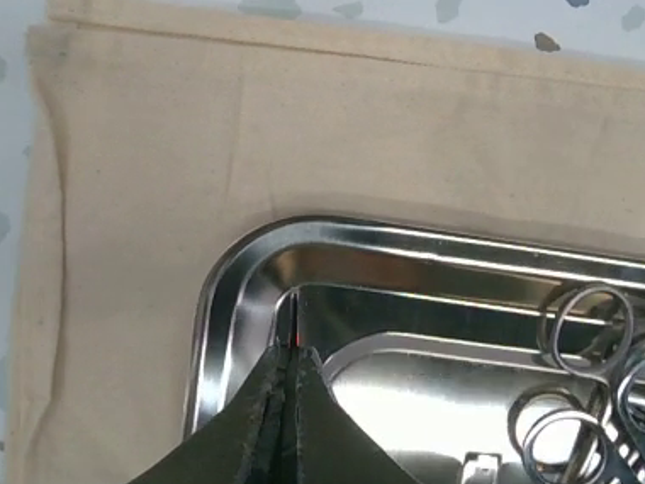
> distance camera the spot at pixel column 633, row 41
Around 0.190 m.
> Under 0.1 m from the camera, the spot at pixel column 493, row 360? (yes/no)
No.
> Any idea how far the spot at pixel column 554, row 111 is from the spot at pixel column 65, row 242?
Around 0.148 m.
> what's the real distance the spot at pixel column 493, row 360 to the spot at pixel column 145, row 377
Around 0.107 m.
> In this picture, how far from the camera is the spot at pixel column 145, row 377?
Around 0.202 m.
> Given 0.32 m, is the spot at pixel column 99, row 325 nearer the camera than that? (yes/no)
Yes.
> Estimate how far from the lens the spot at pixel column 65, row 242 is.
Around 0.194 m.
